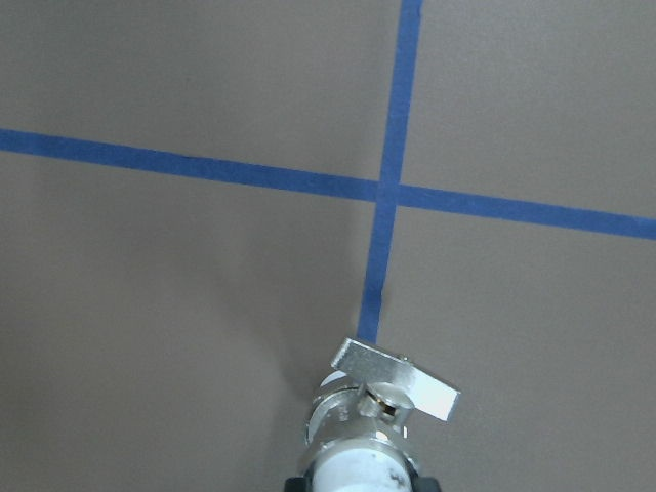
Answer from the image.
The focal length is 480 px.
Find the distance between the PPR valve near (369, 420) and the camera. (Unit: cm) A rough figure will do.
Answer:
About 17 cm.
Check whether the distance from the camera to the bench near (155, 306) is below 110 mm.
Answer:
Nope.
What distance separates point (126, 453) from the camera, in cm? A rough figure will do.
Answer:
About 23 cm.
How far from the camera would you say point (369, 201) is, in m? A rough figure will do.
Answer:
About 0.23 m.
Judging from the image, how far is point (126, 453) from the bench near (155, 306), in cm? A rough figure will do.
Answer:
About 8 cm.
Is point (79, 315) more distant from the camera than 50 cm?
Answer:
Nope.
